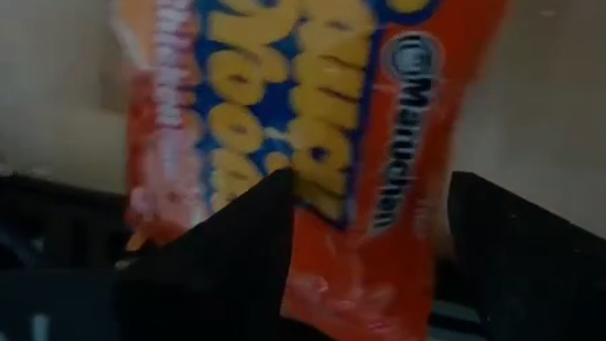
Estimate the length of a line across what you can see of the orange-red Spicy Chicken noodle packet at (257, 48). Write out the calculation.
Physical size ≈ 8.7 cm
Edges: (115, 5), (457, 109)
Size in pixels = √((457 - 115)² + (109 - 5)²) = 357 px
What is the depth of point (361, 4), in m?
0.086
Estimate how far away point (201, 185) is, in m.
0.121
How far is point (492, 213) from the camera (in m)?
0.081
